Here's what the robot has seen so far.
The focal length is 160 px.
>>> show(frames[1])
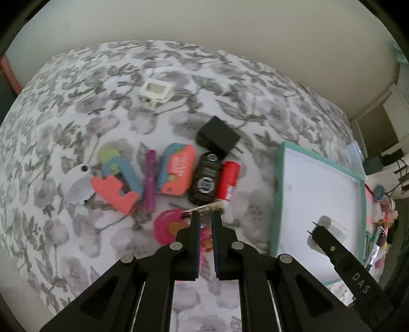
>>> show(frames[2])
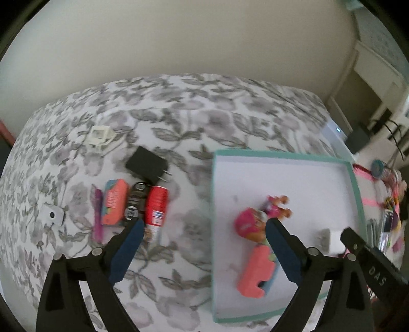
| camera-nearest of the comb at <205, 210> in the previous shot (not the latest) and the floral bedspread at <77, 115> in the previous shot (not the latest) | The comb |
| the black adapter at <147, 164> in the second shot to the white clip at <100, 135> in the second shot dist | 0.134 m |
